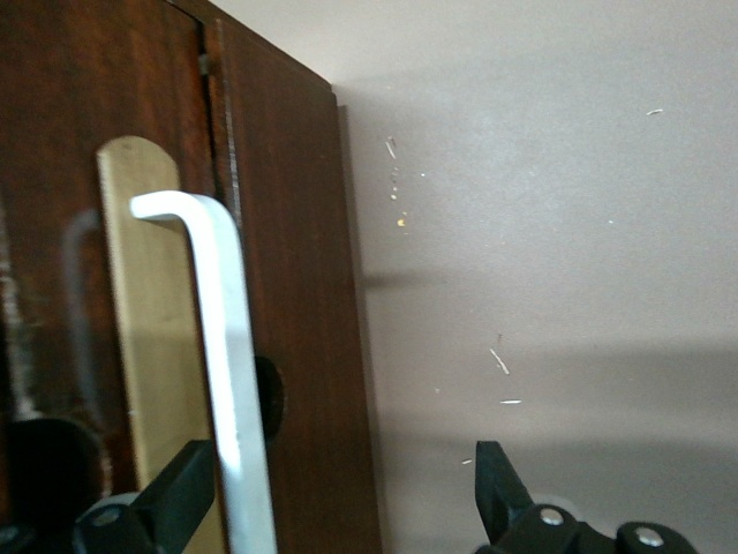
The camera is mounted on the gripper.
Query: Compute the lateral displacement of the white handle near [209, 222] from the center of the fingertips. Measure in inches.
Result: 1.5 inches to the left.
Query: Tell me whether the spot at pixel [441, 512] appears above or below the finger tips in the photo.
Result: Below.
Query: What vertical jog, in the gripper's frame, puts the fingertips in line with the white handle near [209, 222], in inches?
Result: 3.2 inches up.
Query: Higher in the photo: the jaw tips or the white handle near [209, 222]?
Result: The white handle near [209, 222].
